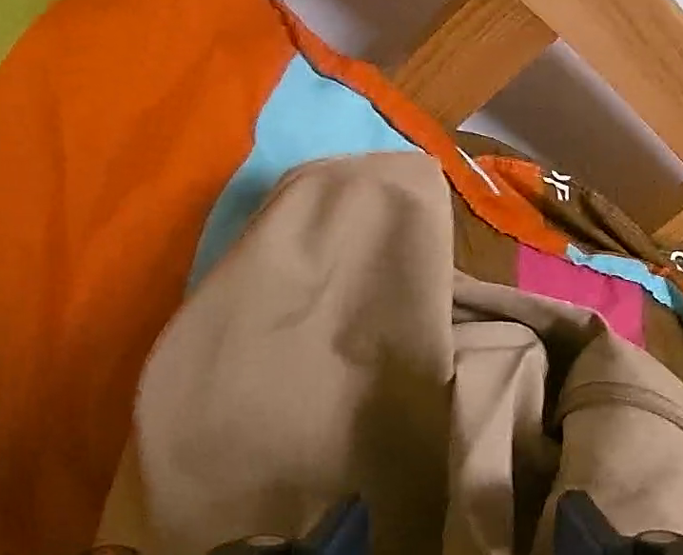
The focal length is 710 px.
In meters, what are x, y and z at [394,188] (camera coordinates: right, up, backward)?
(0.013, 0.023, -0.179)

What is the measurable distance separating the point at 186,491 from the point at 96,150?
0.10 metres

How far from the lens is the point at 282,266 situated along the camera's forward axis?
0.17 m

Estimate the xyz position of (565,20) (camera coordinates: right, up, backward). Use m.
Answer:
(0.101, 0.124, -0.308)

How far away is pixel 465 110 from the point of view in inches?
13.38

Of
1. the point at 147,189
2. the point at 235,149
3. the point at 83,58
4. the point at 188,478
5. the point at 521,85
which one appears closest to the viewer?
the point at 188,478

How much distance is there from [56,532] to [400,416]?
8.9 centimetres

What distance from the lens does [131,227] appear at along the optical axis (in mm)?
199

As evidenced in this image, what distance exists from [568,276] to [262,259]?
0.22 meters

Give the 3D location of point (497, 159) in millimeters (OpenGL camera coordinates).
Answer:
(80, 63, -362)

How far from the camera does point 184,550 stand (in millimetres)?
135

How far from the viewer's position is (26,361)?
6.46 inches

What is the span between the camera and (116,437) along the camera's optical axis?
173 mm

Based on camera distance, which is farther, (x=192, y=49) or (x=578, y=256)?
(x=578, y=256)

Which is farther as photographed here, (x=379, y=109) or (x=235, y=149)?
(x=379, y=109)

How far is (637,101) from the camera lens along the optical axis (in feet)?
1.11

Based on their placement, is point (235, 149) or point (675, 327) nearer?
point (235, 149)

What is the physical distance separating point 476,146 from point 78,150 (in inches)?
8.72

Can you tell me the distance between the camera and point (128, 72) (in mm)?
195

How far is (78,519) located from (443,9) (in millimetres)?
258

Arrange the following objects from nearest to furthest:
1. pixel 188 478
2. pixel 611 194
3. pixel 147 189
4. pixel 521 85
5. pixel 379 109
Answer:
pixel 188 478
pixel 147 189
pixel 379 109
pixel 521 85
pixel 611 194

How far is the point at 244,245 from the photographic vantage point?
0.555ft

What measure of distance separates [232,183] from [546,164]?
21.3 centimetres
